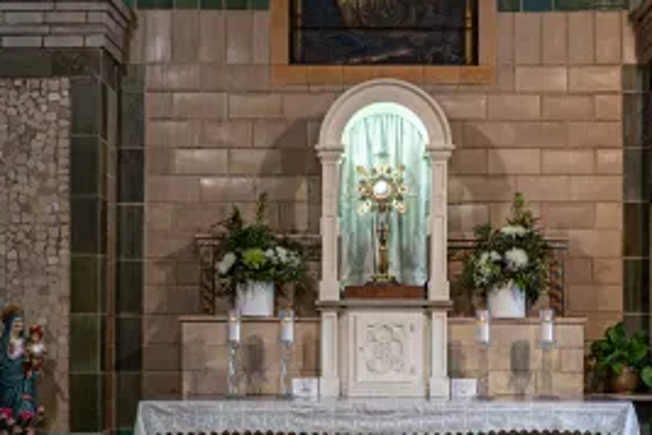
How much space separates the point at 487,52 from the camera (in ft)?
35.9

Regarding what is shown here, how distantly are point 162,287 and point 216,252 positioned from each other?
0.47 m

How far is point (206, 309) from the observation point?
10.9 meters

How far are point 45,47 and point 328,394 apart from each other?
9.62ft

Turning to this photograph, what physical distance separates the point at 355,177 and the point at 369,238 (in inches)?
17.1

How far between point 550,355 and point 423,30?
2.53 m

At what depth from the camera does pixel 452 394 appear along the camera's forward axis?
10.2 metres

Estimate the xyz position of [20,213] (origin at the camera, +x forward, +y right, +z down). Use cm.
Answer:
(1010, -198, -2)

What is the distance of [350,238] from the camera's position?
35.0ft

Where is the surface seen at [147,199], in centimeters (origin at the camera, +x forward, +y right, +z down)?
(1094, -126, -13)

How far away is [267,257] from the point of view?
10290 millimetres

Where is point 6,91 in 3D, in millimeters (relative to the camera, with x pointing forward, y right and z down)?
(10140, -2087, -822)

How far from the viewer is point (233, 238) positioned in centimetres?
1045

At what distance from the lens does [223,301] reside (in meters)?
10.8

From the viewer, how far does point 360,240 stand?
10.7m

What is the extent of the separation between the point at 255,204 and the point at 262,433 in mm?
1885

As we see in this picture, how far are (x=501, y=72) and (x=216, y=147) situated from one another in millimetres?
2108

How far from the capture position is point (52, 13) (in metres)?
10.1
